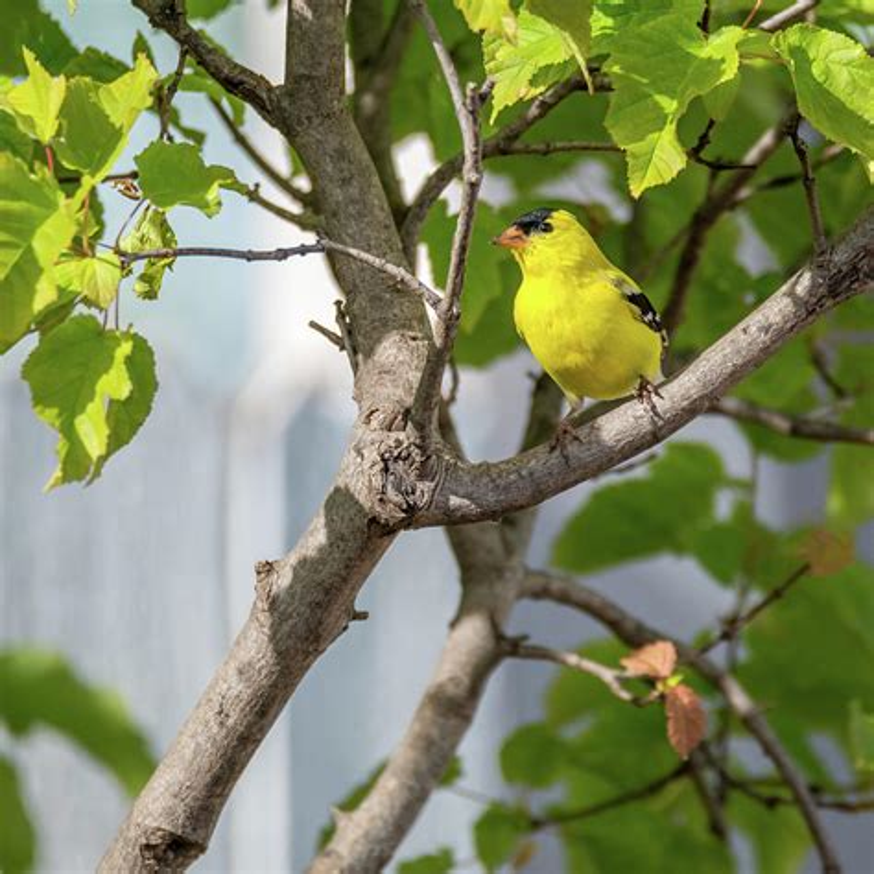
- Could you tell me how long the bare twig near (288, 253) is in the real world, in metres?
- About 0.137 meters, I think.
- Could you tell me how long the green leaf near (662, 91) is in the real world, in metres?
- About 0.077 meters, I think.
- What's the straight distance from the bare twig near (288, 253) over to the green leaf near (662, 91), in metres?
- Somewhere around 0.171 meters.
- What's the camera depth reading for the yellow bird near (583, 312), in metres?
- It's 1.254 meters away.
- What is the depth value of the green leaf near (662, 91), in metres?
- Roughly 1.001 meters.
- Let me know whether the yellow bird near (583, 312) exceeds 0.2 meters in width.
- No.
